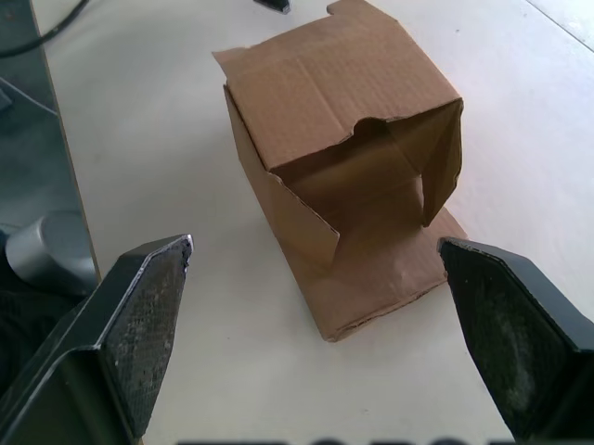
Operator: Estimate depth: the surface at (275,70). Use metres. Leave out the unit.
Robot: 0.169
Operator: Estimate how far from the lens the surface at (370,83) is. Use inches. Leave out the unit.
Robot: 6.3
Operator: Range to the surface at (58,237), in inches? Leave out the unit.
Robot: 13.9
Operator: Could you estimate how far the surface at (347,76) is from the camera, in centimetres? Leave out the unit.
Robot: 16.4
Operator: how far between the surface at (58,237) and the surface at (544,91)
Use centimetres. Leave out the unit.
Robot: 43.0
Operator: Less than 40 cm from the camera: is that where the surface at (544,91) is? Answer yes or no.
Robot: yes
